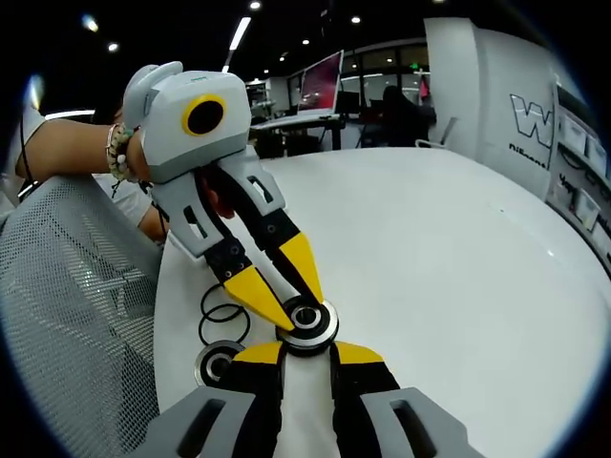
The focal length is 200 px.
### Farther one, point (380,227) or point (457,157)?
Point (457,157) sits farther back.

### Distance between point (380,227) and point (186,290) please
Somewhere around 0.231 m.

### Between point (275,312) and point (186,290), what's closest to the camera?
Point (275,312) is nearer the lens.

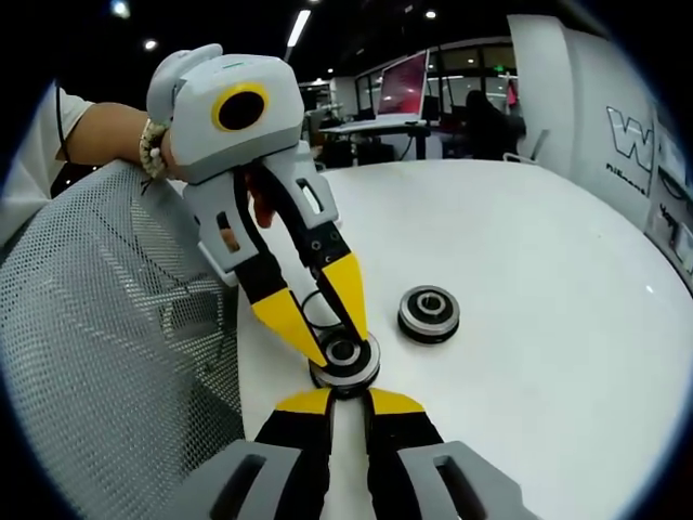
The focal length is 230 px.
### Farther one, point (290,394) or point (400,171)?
Point (400,171) sits farther back.

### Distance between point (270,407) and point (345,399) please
Somewhere around 0.047 m.

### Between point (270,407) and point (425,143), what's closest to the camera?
Point (270,407) is nearer the lens.

